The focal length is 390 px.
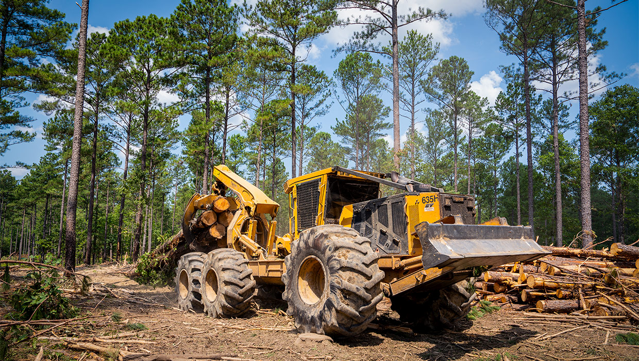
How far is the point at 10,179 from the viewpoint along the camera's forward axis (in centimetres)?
5991

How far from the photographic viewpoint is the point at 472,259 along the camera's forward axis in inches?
190

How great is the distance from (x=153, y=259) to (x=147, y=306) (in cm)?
432

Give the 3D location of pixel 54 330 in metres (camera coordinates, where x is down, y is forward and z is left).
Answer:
(2.05, 5.27, 3.63)

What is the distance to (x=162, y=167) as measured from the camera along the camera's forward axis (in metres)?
36.0

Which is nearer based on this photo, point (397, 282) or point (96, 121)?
point (397, 282)

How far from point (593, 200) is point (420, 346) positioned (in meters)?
57.9

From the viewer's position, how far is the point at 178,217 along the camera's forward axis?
66.9 m

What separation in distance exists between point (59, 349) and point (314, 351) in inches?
122

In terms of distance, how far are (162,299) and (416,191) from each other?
8.08m

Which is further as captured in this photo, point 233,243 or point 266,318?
point 233,243

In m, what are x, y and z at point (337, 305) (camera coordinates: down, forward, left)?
(1.69, 5.23, -0.24)

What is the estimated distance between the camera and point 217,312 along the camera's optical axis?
7.91 m

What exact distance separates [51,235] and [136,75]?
38.4 metres

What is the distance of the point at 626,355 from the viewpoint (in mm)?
5359

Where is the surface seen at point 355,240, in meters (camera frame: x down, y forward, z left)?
(0.88, 5.71, -0.53)

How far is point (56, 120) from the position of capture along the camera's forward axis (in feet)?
102

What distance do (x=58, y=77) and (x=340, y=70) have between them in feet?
75.1

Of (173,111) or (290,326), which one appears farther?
(173,111)

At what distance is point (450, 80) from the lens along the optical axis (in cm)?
3709

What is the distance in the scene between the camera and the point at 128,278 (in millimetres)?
16062

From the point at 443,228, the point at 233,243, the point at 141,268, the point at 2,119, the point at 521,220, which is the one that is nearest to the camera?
the point at 443,228

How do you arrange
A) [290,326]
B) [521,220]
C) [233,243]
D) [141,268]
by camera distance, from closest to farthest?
[290,326] → [233,243] → [141,268] → [521,220]
